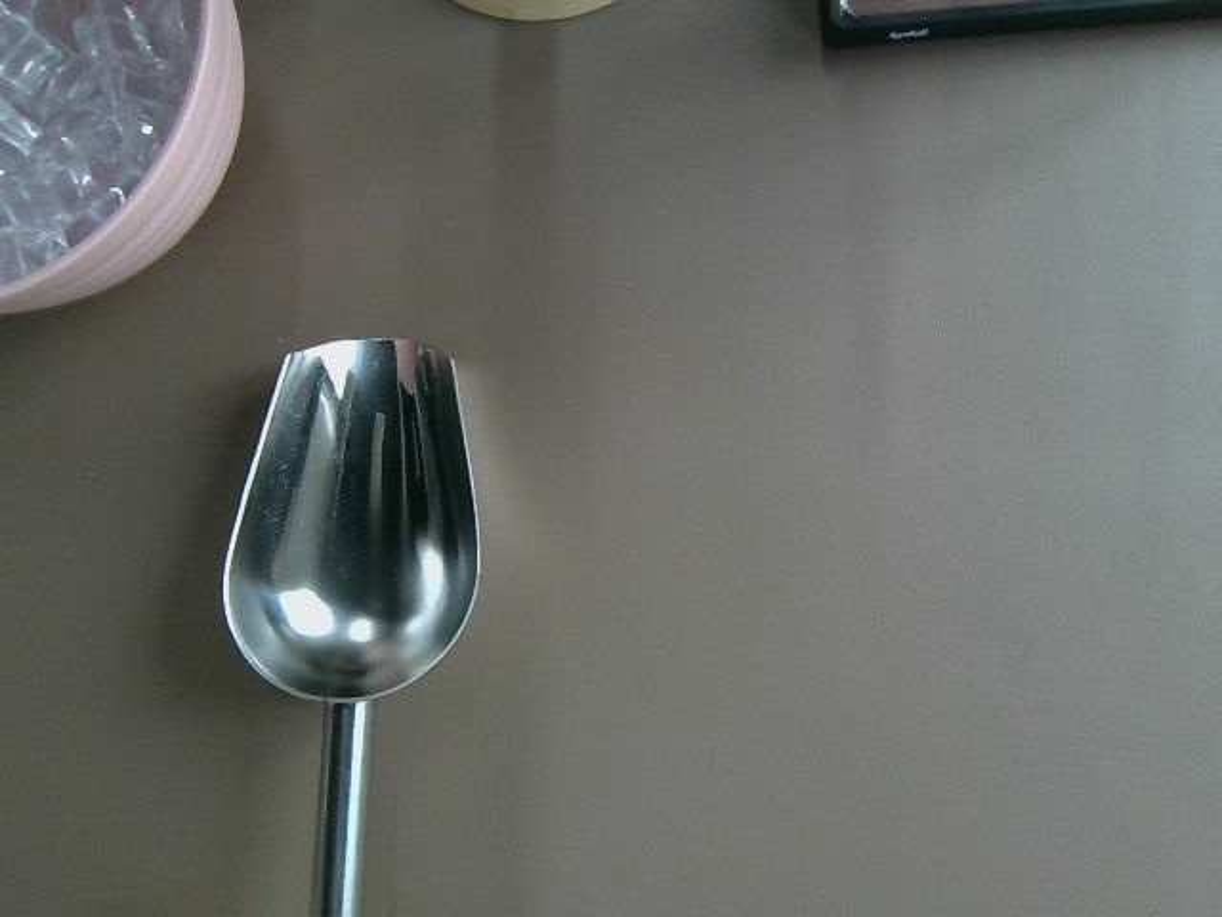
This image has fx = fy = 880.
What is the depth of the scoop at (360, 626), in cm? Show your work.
Actual span ~ 8.8 cm
Endpoints: (223, 591), (447, 649)
Span in pixels = sqrt((447 - 223)**2 + (649 - 591)**2) = 231 px
Distance = focal length * actual span / span in pixels = 880 * 8.8 / 231 = 33.5 cm
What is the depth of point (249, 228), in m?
0.382
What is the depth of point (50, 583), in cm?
37.7
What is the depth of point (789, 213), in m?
0.374
